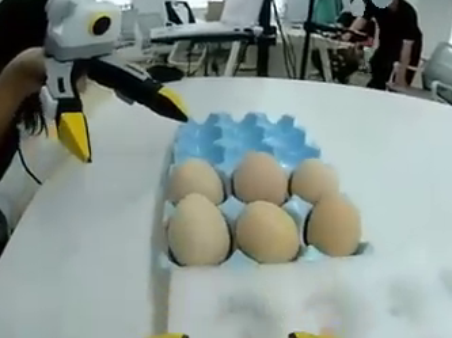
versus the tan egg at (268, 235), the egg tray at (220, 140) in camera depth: farther
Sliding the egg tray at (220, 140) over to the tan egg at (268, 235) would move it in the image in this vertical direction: down.
